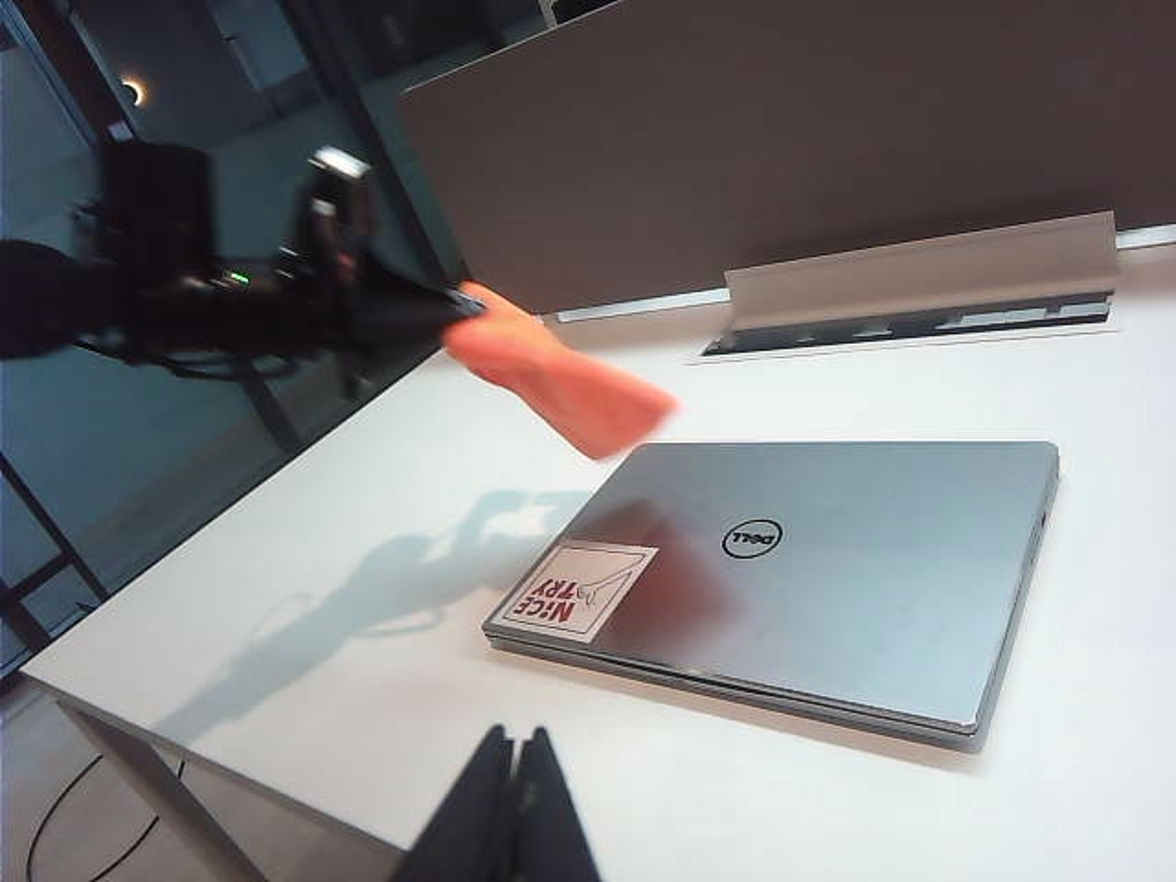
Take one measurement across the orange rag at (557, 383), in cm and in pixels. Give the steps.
Physical span ≈ 14.3 cm
Edges: (454, 323), (645, 434)
Span in the image = √((645 − 454)² + (434 − 323)²) = 221 px
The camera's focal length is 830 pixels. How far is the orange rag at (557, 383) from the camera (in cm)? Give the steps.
Distance from the camera = focal length × physical span ÷ span in the image = 830 × 14.3 ÷ 221 = 53.7 cm
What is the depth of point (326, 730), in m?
0.576
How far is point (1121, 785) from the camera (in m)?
0.345
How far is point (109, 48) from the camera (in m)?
2.693
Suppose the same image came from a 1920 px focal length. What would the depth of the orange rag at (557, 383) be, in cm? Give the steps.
Distance from the camera = focal length × physical span ÷ span in the image = 1920 × 14.3 ÷ 221 = 124.2 cm
